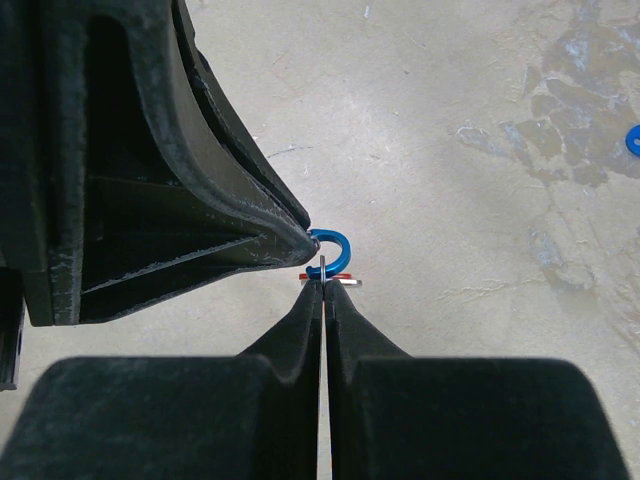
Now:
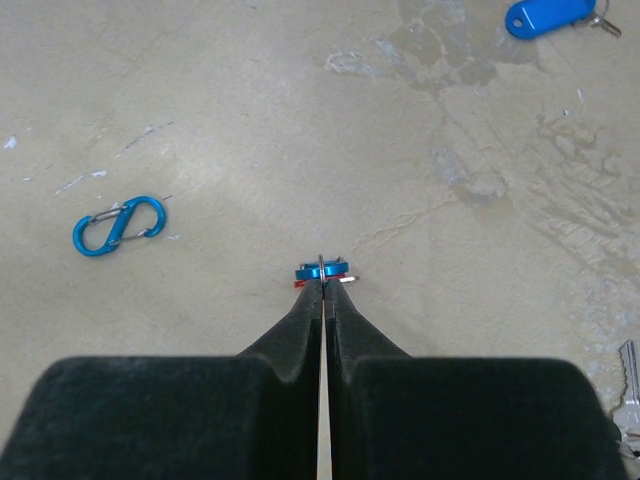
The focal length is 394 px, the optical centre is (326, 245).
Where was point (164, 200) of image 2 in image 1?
hidden
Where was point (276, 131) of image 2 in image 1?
[398, 178]
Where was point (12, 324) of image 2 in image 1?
hidden
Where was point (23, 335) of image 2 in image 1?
hidden
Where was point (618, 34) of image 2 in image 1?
out of view
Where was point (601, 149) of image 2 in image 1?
out of view
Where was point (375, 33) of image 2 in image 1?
[505, 119]
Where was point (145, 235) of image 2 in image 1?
hidden
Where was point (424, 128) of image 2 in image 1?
[530, 210]
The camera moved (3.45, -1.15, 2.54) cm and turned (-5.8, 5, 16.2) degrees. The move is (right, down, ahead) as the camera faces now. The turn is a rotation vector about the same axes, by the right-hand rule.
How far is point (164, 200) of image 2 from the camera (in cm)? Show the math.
Match in image 1: hidden, so can't triangulate
Depth ≈ 21.4 cm
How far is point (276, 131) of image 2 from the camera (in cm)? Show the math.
Match in image 1: (398, 178)
Lens distortion: small
Without the rotation = (398, 178) rotated by (5.8, -5, -16.2) degrees = (337, 124)
Parallax in x = 337 - 276 = 61 px
Pixels from centre = 337 - 326 = 11 px
Depth = (focal length × move right - pixels from centre × move ahead) / parallax = (394 × 3.45 - 11 × 2.54) / 61 = (1359.3 - 27.94) / 61 = 1331.36 / 61 = 21.8 cm
